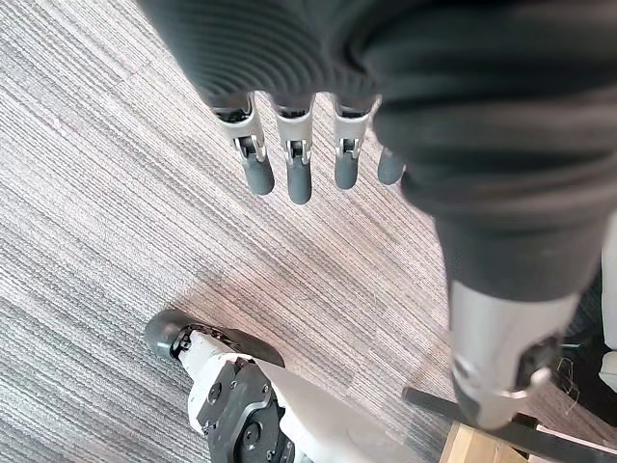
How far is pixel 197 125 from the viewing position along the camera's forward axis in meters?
0.46

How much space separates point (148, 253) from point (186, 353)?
153mm

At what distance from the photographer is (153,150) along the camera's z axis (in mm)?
438

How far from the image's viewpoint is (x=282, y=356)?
0.45 m

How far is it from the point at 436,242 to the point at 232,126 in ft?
1.85

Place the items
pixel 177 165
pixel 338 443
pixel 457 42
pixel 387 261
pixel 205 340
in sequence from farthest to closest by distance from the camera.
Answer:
pixel 387 261, pixel 177 165, pixel 205 340, pixel 338 443, pixel 457 42

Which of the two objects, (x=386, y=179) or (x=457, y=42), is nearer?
(x=457, y=42)

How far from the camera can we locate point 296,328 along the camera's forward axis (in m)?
0.46

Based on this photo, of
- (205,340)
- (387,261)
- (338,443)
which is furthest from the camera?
(387,261)

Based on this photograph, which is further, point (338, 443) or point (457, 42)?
point (338, 443)

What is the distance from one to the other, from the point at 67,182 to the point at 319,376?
0.46 m

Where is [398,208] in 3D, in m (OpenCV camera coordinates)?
(0.163, -0.062, 0.576)

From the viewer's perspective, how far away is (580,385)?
620 mm

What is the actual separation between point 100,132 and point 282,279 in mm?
342

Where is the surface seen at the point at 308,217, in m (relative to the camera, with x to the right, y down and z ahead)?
(-0.013, -0.039, 0.499)

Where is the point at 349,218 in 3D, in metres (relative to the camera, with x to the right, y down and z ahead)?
(0.060, -0.039, 0.527)

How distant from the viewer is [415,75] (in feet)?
0.16

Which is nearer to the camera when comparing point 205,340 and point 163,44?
point 205,340

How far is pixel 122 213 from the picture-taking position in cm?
41.5

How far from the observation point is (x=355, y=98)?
7.8cm

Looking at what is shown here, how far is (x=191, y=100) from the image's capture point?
18.44 inches

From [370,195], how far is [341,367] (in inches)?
12.32

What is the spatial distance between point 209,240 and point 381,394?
38.5 cm
